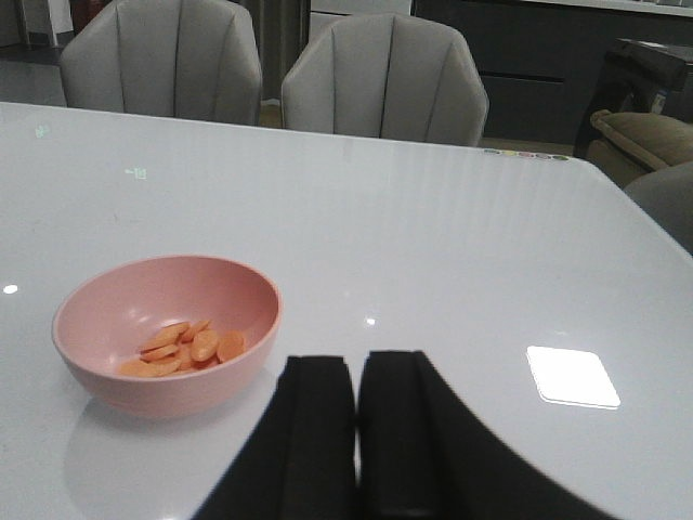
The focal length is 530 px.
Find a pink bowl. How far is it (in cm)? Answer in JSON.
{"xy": [119, 309], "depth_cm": 37.3}
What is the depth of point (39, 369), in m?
0.360
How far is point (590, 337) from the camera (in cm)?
44.8
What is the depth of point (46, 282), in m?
0.452
